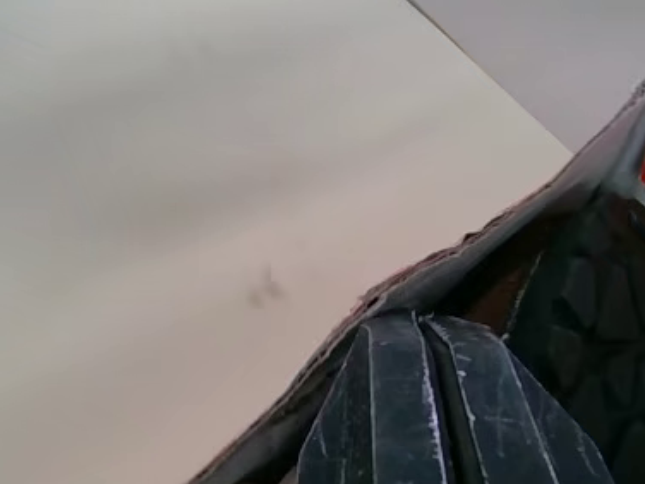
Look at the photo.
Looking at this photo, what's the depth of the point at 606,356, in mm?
100 millimetres
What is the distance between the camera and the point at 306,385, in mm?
98 millimetres
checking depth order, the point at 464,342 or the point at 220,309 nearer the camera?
the point at 464,342
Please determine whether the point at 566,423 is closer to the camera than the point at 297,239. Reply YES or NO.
YES
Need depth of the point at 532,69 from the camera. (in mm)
215 millimetres
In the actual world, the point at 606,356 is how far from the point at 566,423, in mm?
35 millimetres
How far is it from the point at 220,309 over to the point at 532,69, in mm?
127 millimetres
